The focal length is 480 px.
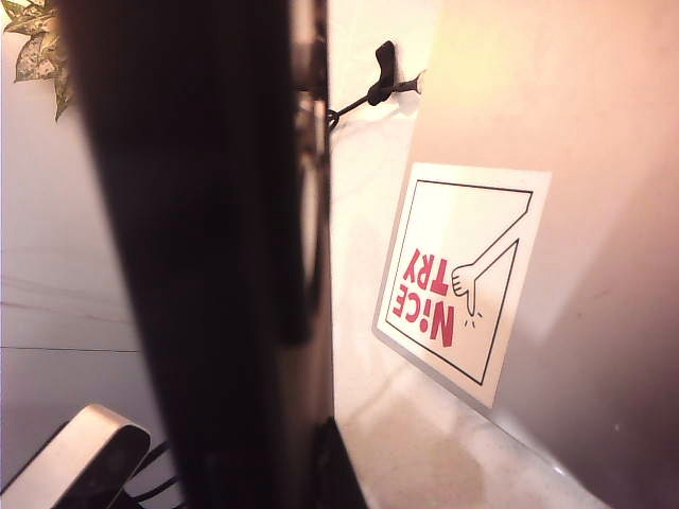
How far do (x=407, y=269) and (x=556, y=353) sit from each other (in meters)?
0.095

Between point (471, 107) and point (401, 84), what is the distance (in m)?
0.089

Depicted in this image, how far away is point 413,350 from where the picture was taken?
0.230 metres

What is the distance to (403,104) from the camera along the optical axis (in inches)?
12.11

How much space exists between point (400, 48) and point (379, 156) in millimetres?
71

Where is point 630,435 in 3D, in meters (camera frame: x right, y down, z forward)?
(0.079, 0.051, 0.134)

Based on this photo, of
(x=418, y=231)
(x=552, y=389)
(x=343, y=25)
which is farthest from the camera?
(x=343, y=25)

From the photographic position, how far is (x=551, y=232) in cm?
16.7

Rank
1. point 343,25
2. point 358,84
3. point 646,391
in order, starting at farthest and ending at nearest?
1. point 343,25
2. point 358,84
3. point 646,391

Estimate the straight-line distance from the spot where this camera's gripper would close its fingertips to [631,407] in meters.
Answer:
0.098

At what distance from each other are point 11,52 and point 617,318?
3.895 feet

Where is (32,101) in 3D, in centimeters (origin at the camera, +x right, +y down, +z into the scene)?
(-63.2, -30.6, 97.6)

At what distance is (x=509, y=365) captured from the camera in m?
0.176

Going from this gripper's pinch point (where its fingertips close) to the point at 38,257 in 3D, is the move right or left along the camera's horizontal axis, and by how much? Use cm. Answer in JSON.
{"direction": "left", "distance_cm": 60.5}

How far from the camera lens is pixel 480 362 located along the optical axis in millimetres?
190

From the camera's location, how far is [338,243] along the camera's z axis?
360 mm

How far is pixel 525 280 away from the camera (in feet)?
0.572

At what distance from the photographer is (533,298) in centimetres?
17.0

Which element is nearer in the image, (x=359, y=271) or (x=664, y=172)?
(x=664, y=172)

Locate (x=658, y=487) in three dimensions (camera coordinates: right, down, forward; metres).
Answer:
(0.082, 0.062, 0.126)

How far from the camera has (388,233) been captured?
0.302 m

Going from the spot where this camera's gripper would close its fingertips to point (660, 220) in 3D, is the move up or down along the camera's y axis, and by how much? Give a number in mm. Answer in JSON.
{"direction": "up", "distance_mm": 46}

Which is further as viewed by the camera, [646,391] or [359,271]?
[359,271]

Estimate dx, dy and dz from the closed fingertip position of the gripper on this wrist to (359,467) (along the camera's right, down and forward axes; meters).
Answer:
(0.017, 0.092, 0.196)

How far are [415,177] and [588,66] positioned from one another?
0.327ft

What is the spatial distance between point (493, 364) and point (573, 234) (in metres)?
0.057

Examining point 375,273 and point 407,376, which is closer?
point 407,376
